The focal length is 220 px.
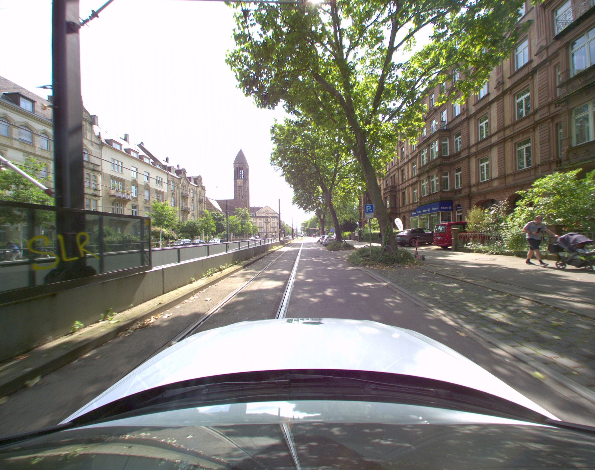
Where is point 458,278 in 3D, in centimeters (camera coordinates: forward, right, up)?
(672, 473, -134)

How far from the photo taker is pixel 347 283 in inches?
278

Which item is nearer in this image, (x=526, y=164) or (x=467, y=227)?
(x=467, y=227)

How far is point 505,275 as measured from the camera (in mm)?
6757

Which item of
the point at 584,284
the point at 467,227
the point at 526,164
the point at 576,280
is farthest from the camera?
the point at 526,164

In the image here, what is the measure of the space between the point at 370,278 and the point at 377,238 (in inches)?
971

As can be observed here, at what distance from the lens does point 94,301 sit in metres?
3.64

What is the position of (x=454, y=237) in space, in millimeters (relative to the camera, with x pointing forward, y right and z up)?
(14816, 10194, -230)

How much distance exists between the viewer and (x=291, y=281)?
24.4ft

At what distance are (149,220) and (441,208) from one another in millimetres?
26243

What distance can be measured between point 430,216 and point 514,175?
1116cm

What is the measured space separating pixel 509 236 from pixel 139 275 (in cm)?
1490

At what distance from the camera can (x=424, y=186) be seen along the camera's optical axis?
2795 cm

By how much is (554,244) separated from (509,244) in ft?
11.9

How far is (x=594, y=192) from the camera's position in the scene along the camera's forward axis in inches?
327

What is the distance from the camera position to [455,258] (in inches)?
439

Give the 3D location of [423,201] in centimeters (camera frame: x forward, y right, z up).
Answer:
(2752, 1503, 393)

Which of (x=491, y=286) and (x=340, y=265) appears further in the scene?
(x=340, y=265)

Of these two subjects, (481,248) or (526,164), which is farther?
(526,164)

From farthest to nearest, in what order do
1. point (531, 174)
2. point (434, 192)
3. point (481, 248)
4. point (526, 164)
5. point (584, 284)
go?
point (434, 192) > point (526, 164) > point (531, 174) > point (481, 248) > point (584, 284)

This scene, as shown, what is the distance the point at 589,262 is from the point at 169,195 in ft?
195

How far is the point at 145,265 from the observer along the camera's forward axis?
490 cm

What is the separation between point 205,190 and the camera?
6807 centimetres
